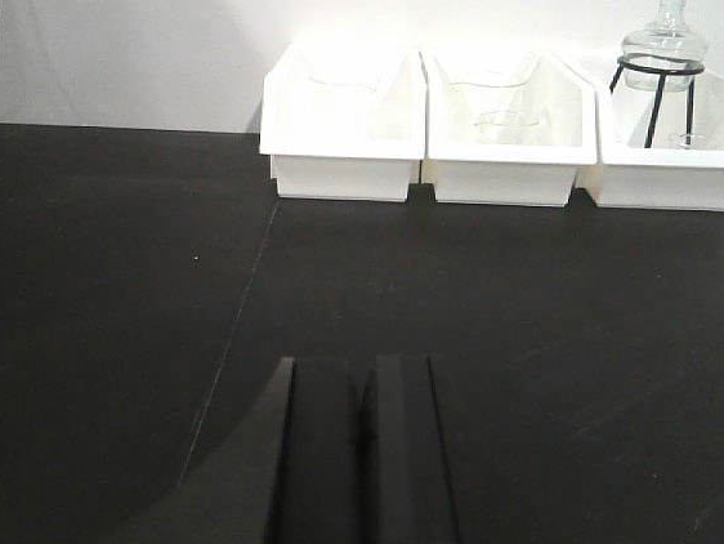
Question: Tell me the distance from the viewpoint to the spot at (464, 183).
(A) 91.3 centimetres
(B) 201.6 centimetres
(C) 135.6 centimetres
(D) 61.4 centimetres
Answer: D

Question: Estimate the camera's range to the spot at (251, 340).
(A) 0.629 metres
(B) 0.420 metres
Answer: B

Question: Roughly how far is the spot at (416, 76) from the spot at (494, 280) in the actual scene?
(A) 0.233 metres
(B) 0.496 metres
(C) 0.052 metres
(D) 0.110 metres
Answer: A

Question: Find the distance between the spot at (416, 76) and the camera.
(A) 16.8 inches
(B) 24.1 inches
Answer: B

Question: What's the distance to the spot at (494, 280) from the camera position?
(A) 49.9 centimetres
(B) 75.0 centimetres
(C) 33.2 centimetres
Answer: A

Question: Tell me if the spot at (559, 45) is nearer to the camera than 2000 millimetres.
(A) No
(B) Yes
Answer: B

